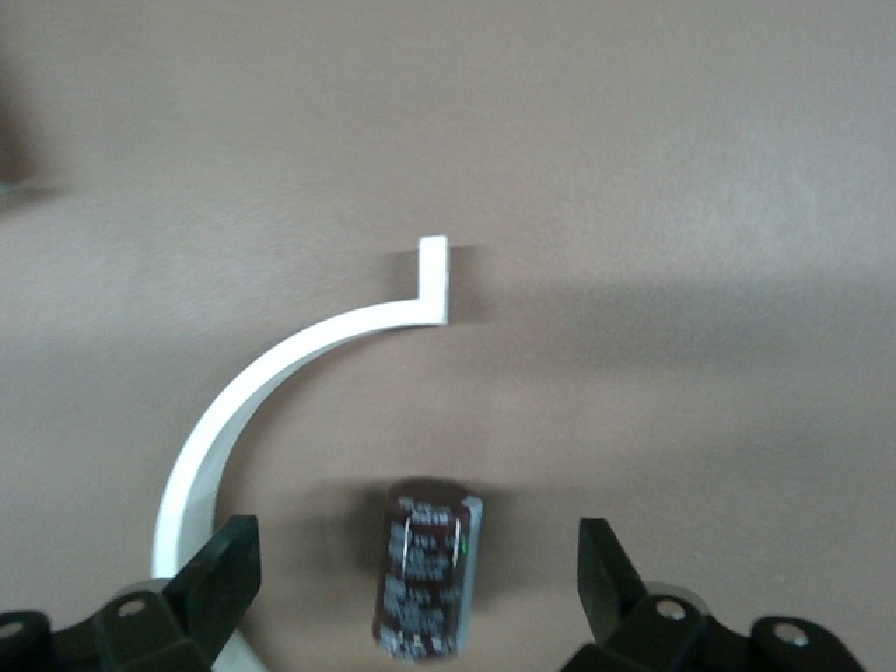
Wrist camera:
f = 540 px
A vertical line starts at the photo's centre and slides sideways. To reach a side edge without ever crossing the white curved bracket at <280, 380>, which way should it slide, right or left?
A: left
B: right
-> B
If the white curved bracket at <280, 380> were exchanged with the capacitor at <427, 570>, would the white curved bracket at <280, 380> have to travel leftward in the camera's view?
A: yes
B: no
-> B
